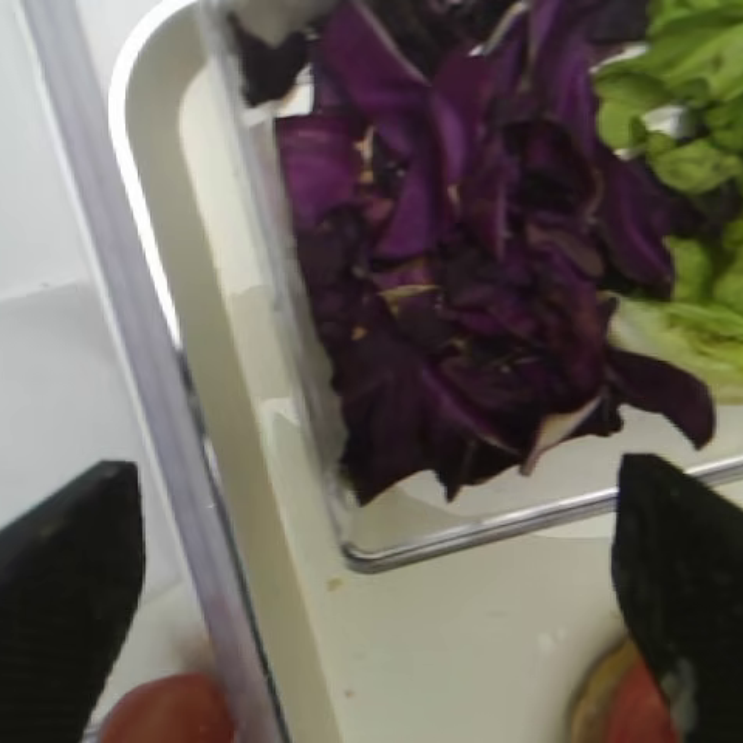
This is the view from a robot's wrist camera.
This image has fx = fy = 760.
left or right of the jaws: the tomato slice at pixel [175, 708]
Left
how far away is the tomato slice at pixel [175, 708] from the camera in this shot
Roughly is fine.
197mm
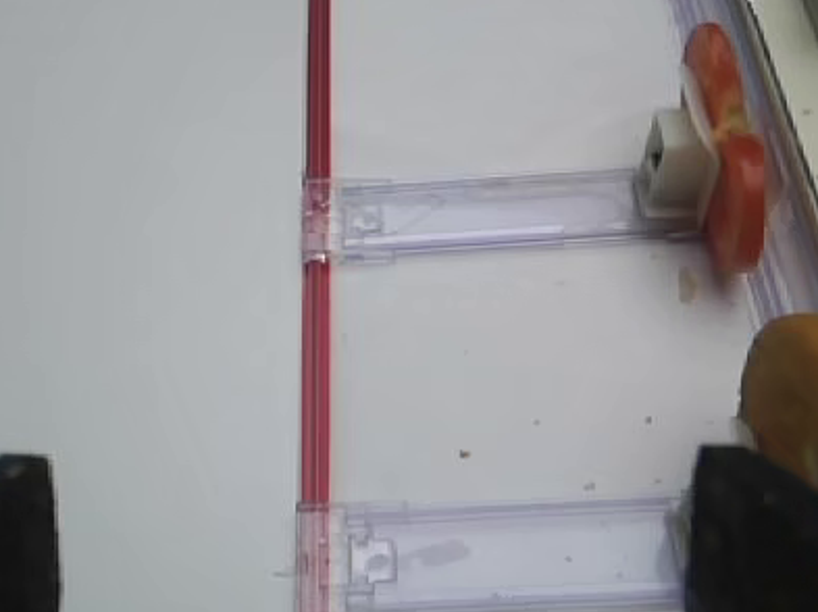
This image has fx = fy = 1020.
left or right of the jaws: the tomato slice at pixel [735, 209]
Right
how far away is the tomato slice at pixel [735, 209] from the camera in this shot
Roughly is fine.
338mm
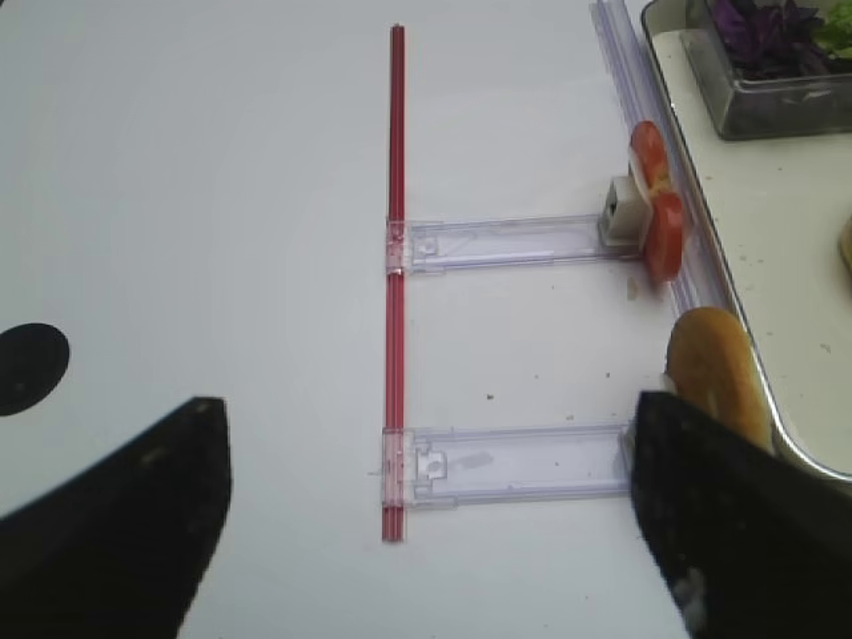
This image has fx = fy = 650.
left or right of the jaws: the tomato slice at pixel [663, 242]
Right
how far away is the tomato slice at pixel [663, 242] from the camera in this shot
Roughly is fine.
338mm
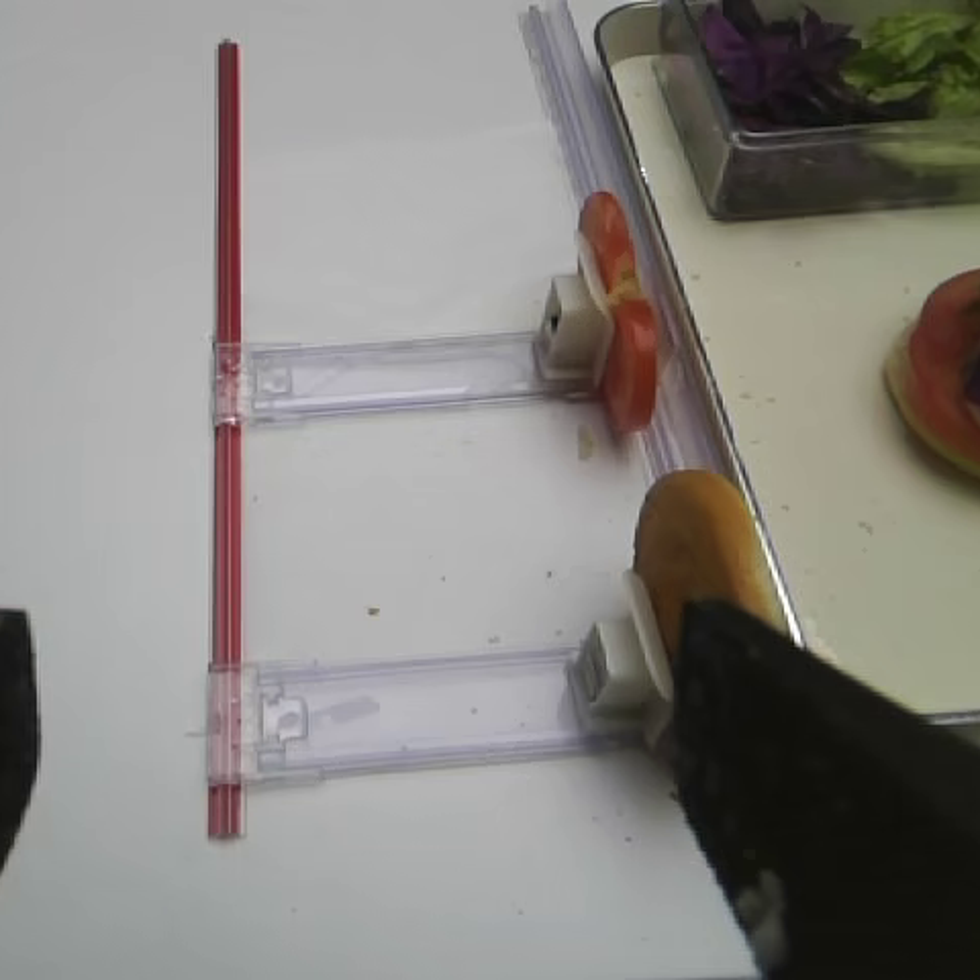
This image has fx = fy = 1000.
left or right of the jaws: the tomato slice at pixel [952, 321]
Right
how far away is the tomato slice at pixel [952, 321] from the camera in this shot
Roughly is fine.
379mm
